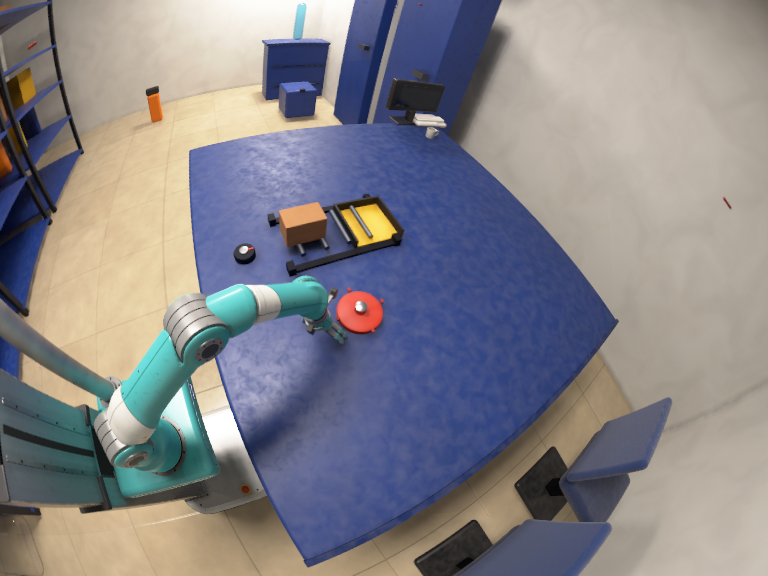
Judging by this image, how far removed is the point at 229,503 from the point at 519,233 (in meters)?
1.809

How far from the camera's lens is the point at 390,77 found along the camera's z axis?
2.149 metres

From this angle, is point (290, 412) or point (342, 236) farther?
point (342, 236)

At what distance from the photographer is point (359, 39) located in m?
2.279

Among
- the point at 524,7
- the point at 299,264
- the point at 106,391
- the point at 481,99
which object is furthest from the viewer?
the point at 481,99

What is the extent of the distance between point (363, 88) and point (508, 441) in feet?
10.486

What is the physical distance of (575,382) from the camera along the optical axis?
5.977 ft

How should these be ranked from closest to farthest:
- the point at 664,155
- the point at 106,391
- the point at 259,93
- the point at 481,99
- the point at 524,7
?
the point at 106,391, the point at 664,155, the point at 524,7, the point at 481,99, the point at 259,93

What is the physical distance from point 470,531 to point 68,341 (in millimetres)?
2711

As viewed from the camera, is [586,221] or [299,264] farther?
[586,221]

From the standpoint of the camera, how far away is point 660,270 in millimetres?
1413

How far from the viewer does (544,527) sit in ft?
2.145

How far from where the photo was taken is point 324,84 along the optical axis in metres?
3.512

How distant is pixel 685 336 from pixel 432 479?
2197 millimetres

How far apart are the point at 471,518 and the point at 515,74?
3.271 meters

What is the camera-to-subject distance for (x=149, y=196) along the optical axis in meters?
1.919

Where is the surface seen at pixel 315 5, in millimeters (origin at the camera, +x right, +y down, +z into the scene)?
(-1074, -4431, 2921)

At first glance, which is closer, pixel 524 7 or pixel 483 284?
pixel 483 284

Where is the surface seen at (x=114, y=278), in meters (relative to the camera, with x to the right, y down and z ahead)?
(-1.930, -0.068, 1.444)

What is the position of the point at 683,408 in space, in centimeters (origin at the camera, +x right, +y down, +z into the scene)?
(243.0, 97.8, 129.5)

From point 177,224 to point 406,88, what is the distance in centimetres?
193.0

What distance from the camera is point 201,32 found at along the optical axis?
243.4 cm

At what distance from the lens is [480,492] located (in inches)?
50.37
